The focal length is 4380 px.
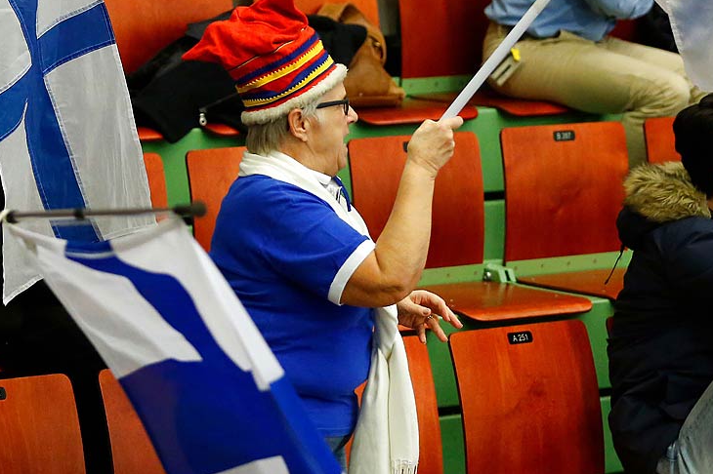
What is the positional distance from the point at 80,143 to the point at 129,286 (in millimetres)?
2791

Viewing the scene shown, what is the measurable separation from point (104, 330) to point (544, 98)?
263 inches

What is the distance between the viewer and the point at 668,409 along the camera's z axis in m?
10.4

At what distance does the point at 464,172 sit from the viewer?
39.7ft

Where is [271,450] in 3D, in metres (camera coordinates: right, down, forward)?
(-0.13, 0.31, 6.42)

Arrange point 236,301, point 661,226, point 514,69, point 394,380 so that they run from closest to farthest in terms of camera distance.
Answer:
point 236,301 < point 394,380 < point 661,226 < point 514,69

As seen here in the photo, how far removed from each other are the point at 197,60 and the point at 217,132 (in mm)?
210

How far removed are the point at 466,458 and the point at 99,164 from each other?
1665 millimetres

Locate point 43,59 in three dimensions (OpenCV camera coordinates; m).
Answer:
(-0.65, -0.37, 9.09)

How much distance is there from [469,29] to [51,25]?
468 cm

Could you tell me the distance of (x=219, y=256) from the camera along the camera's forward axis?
841 cm

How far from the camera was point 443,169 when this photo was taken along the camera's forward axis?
12098 mm

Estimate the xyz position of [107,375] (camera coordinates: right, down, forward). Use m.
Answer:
(-0.55, 0.31, 9.76)

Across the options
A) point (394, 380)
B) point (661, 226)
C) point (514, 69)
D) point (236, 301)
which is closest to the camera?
point (236, 301)

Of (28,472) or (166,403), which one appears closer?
(166,403)

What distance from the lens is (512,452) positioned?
10.6 metres

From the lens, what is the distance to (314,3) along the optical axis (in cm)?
1291

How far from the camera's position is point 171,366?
6466mm

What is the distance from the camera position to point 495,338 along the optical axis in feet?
34.9

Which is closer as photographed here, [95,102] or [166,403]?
[166,403]

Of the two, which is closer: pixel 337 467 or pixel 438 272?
pixel 337 467

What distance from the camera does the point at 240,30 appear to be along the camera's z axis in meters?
8.15

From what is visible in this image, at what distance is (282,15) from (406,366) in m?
0.90
